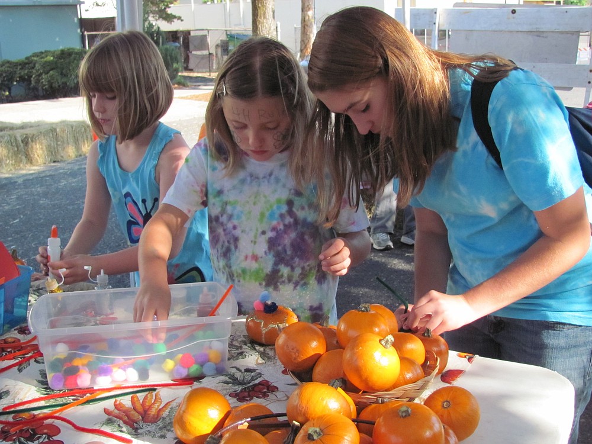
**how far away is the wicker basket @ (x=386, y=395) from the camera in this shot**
136.2 centimeters

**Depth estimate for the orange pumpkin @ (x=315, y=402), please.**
128.8 centimeters

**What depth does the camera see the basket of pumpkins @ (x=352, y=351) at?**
137.0 centimeters

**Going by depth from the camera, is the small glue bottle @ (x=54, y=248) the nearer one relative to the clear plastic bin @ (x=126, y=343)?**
no

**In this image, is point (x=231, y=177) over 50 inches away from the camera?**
yes

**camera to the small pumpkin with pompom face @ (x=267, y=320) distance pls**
169.0 centimeters

